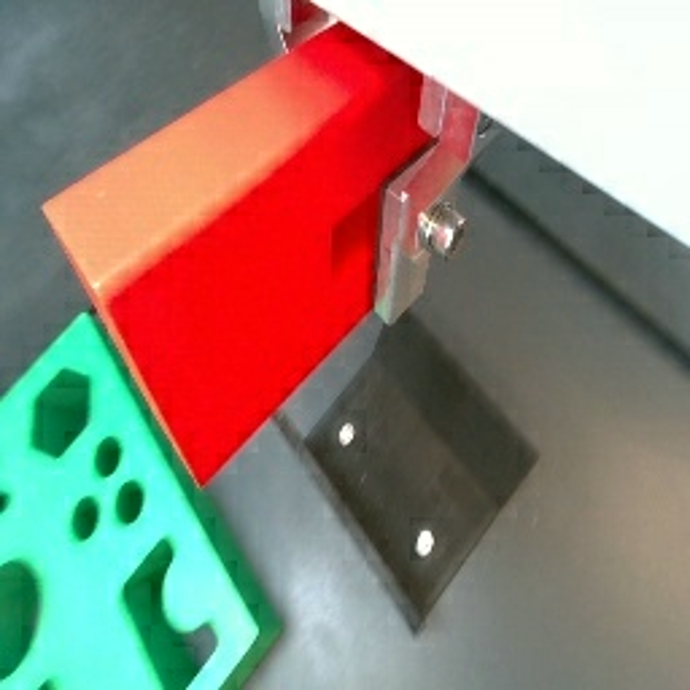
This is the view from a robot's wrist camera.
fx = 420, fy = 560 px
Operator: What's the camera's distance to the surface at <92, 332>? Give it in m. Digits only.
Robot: 0.319
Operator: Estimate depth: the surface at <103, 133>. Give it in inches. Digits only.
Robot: 14.2
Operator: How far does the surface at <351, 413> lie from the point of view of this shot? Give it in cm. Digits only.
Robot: 30.9
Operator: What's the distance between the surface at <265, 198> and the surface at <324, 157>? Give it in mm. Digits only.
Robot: 17
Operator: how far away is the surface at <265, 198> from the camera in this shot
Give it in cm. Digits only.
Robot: 9.4
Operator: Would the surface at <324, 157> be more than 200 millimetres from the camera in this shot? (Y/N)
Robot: N.
